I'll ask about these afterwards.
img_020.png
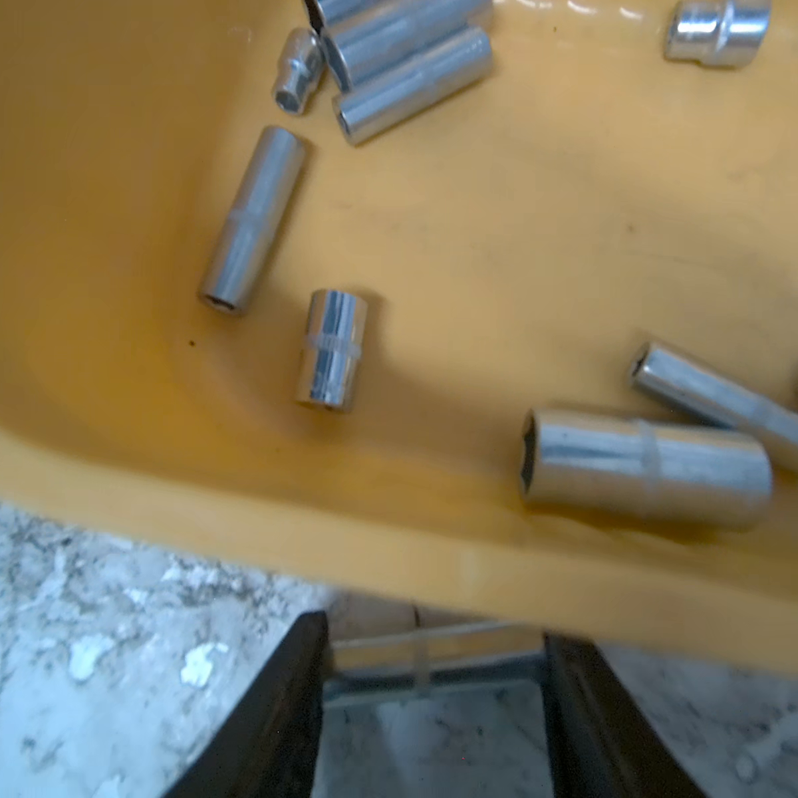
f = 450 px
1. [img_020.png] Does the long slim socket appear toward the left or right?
left
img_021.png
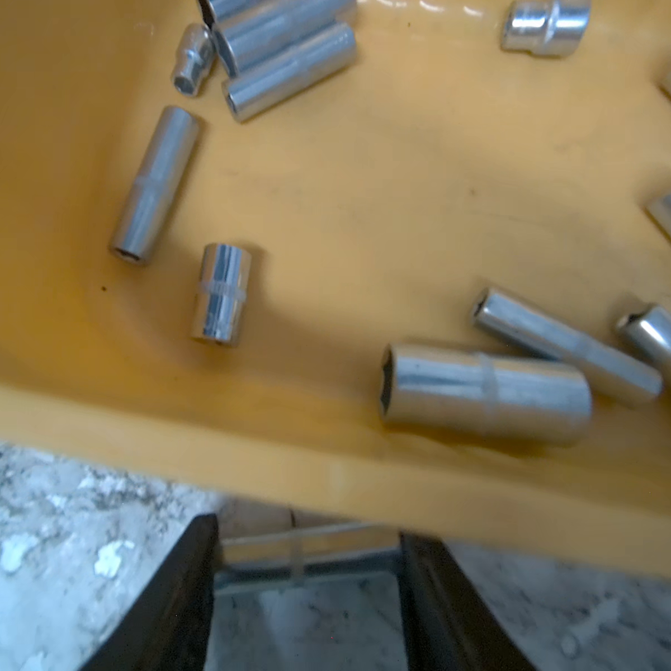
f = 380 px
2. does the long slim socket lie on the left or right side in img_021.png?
left
